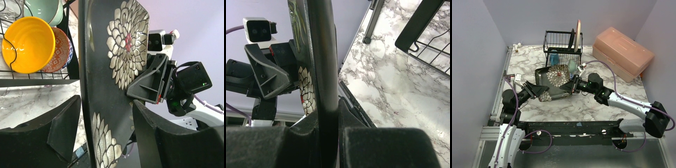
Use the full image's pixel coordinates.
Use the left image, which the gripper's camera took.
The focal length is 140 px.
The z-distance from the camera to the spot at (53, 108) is 39 centimetres.
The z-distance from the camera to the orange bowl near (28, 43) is 32 centimetres.
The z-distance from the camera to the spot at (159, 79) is 26 centimetres.
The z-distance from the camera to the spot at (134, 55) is 23 centimetres.
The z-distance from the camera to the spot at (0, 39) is 32 centimetres.
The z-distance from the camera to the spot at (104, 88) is 16 centimetres.
